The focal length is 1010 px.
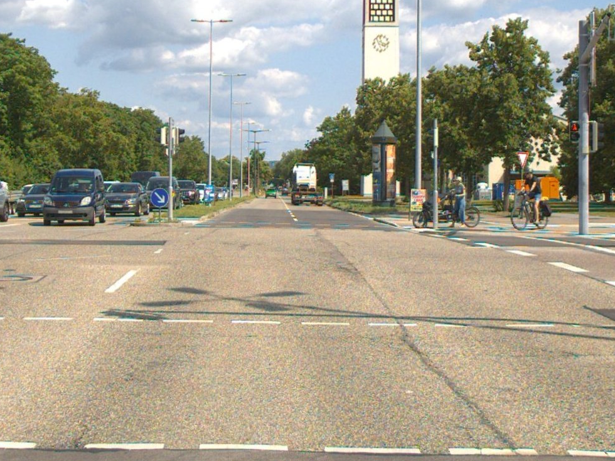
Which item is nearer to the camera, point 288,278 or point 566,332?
point 566,332

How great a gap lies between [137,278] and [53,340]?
16.8ft

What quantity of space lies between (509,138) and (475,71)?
3842 millimetres

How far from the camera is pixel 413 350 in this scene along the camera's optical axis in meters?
8.85

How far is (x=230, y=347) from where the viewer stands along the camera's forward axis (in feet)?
29.4

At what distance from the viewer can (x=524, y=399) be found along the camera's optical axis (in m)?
7.24

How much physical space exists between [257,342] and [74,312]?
8.50 feet

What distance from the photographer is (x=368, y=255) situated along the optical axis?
18473 millimetres

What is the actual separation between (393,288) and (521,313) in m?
2.51

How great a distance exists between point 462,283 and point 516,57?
41047mm

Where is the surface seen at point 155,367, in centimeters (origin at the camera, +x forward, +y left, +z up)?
(795, 119, -102)

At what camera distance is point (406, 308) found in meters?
11.6

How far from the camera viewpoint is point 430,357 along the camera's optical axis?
28.2 ft

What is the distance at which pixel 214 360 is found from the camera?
27.1ft

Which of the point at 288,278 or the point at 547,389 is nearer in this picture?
the point at 547,389

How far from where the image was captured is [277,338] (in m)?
9.32

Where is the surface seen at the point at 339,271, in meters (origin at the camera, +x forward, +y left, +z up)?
(15.55, -0.48, -0.60)

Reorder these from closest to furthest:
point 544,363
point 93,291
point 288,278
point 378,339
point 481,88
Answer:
point 544,363 < point 378,339 < point 93,291 < point 288,278 < point 481,88

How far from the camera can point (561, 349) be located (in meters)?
9.05

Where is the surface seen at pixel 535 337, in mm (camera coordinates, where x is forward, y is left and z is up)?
(9581, -2121, -947)

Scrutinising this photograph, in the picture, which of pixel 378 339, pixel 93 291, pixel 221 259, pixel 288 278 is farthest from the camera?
pixel 221 259

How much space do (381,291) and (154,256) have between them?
594 cm

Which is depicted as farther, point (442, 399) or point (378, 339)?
point (378, 339)
